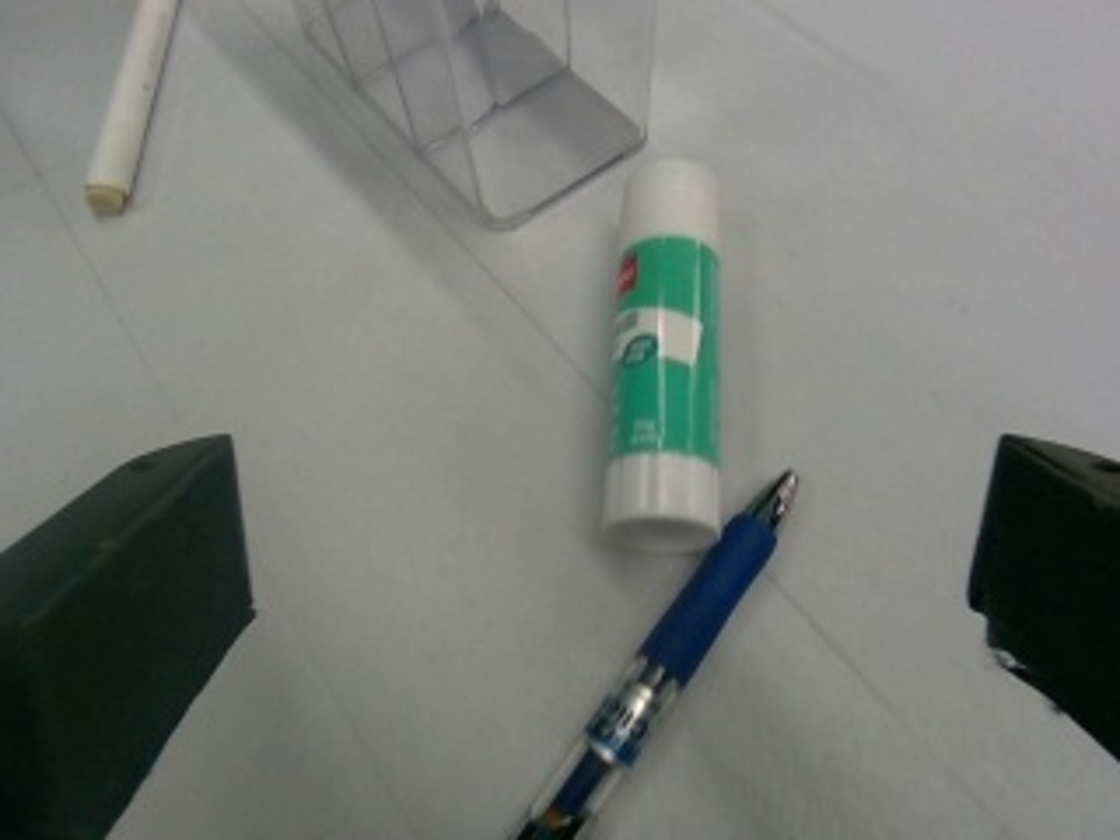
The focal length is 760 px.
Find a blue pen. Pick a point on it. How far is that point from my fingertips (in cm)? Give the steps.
Where the fingertips would meet: at (597, 463), depth ≈ 11.2 cm
Blue pen: at (680, 638), depth ≈ 15.5 cm
Ahead = object depth - fingertip depth = 15.5 - 11.2 = 4.3 cm
Right of the fingertips ≈ 2.0 cm
Down from the fingertips ≈ 3.8 cm
Total distance = sqrt(ahead^2 + right^2 + down^2) = sqrt(4.3^2 + 2.0^2 + 3.8^2) = 6.1 cm
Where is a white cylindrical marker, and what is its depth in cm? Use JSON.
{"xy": [659, 516], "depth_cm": 15.3}
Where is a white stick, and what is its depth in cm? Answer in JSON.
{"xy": [124, 127], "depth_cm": 24.2}
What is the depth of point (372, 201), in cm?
23.1
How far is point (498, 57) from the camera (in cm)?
25.4
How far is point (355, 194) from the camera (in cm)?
23.3
